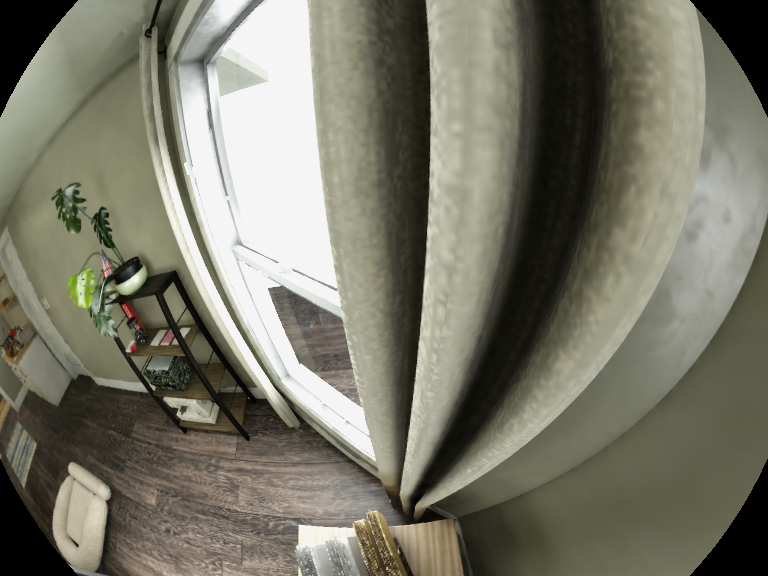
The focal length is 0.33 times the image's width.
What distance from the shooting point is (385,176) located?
111 millimetres

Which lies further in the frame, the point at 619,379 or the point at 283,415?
the point at 283,415

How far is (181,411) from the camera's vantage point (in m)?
1.256

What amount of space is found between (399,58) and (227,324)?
1.031m

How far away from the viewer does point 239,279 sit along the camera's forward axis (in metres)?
0.835

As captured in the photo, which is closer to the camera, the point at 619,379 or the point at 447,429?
the point at 619,379

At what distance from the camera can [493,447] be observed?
128 mm

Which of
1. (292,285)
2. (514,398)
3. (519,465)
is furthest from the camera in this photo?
(292,285)

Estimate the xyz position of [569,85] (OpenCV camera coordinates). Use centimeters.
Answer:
(8.4, -9.2, 6.6)

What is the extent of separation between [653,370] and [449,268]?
0.243 meters

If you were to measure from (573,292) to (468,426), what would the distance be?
0.799 ft

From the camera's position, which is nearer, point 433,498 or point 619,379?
point 619,379

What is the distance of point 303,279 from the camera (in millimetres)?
561

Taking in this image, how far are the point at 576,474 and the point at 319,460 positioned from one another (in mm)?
1434

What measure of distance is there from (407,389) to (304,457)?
1457 millimetres

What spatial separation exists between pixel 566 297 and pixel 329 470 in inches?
62.59

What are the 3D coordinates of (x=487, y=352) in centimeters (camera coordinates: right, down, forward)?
(7.5, 4.7, 16.9)

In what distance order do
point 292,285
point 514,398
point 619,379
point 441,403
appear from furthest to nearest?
point 292,285 → point 619,379 → point 441,403 → point 514,398

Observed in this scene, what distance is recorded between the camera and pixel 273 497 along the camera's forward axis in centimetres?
101.6

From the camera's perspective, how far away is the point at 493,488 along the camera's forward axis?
0.428 m

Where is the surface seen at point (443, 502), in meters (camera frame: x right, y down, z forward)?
(0.247, 0.891, 0.766)

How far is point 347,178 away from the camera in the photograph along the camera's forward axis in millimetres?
107

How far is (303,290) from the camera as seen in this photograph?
1.780ft
